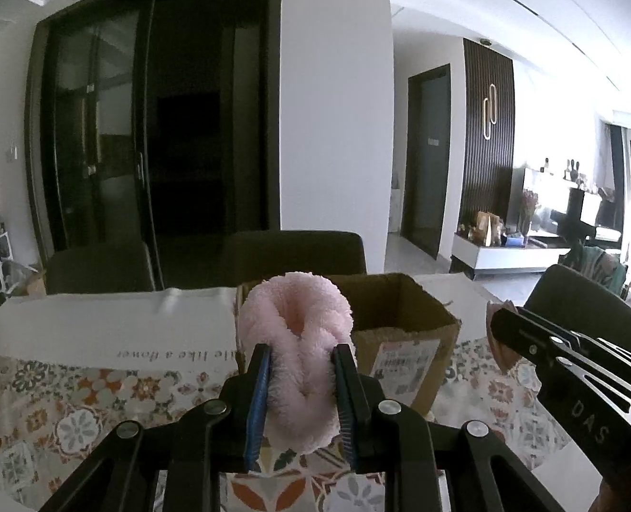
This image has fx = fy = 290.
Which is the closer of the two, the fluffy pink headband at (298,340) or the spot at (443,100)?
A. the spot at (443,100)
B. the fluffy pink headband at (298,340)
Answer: B
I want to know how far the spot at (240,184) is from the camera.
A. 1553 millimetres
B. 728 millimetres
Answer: A
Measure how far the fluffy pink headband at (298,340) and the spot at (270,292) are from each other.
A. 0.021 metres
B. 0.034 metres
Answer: B
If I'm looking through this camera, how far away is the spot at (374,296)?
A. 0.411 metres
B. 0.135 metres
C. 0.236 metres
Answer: A
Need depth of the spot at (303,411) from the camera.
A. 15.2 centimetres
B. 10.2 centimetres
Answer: B
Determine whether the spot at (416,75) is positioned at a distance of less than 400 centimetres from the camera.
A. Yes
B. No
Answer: A
